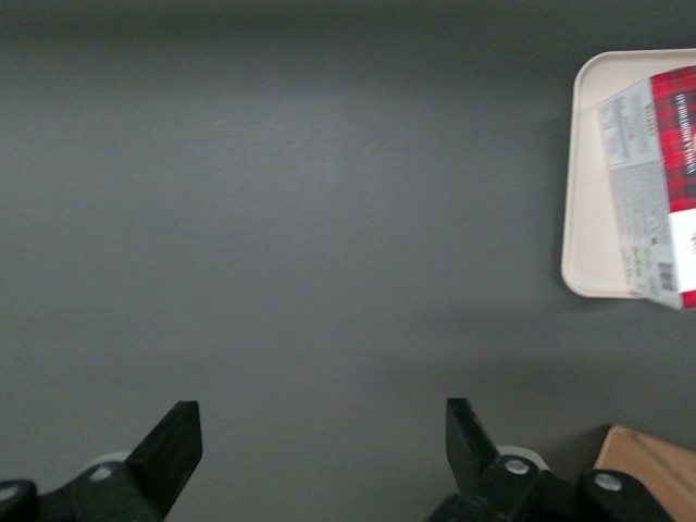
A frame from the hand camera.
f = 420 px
**Question:** How far away does the tray at [587, 218] sit from the point where this was shot? [centimeters]
**Answer:** Somewhere near 47.6 centimetres.

**Question:** The spot at [399, 141]: more than 85 centimetres from the lens or not?
**Answer:** No

**Question:** Measured from the camera, is the box at [658, 174] farther than the spot at [586, 197]?
**Answer:** No

**Question:** Give the depth of the spot at [603, 226] relative to the camera. [centimeters]
**Answer:** Its depth is about 47.5 centimetres.

